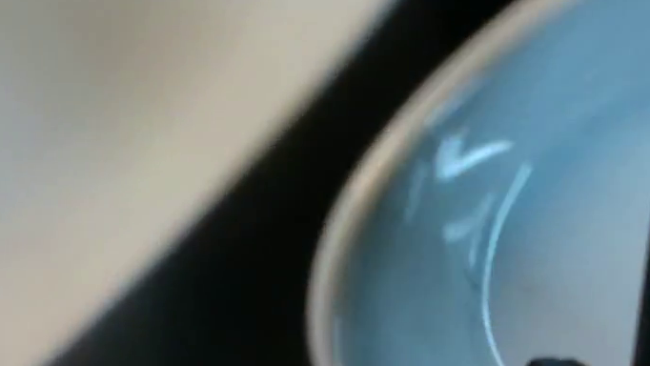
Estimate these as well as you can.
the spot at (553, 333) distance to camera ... 7.1 inches
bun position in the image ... Bun not visible
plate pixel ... (58, 31)
